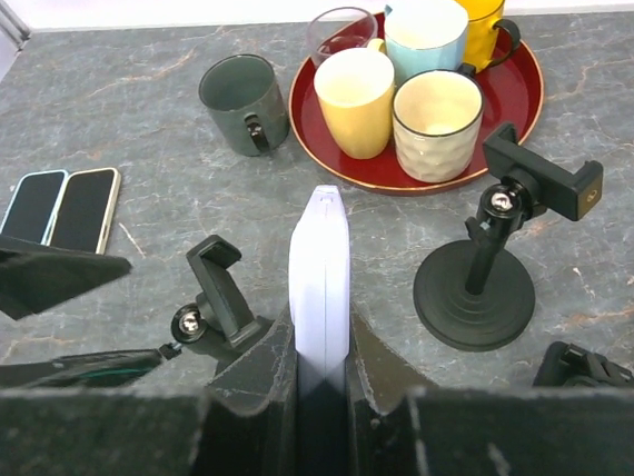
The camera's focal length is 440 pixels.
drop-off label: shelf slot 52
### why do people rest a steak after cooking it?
Resting lets the juices settle back into the meat so less runs out when you cut it.

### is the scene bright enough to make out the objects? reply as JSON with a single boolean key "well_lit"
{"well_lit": true}

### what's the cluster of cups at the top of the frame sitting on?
a round red tray

### Give me the depth of the surface at <50, 78>. [m]
0.725 m

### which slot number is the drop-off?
slot 52

### How far back from the lens is the surface at <156, 6>? [m]
0.734 m

### Guess how far the surface at <112, 162> is from the lens. [m]
0.603 m

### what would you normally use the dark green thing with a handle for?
It's a mug, normally used for drinking hot drinks like coffee or tea.

